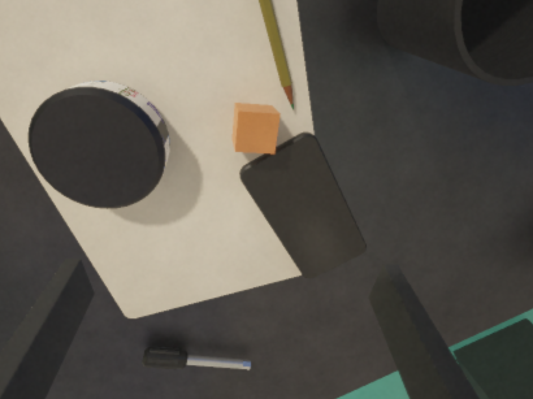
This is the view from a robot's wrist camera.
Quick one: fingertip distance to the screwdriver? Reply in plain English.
270 millimetres.
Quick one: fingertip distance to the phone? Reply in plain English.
159 millimetres.
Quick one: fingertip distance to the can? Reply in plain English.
132 millimetres.
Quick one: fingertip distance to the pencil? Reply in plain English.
166 millimetres.
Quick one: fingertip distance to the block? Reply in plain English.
117 millimetres.
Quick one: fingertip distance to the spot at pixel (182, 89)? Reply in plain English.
150 millimetres.
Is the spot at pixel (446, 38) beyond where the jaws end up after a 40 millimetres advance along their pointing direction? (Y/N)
Y
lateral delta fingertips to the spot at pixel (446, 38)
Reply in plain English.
My estimate is 99 millimetres to the right.
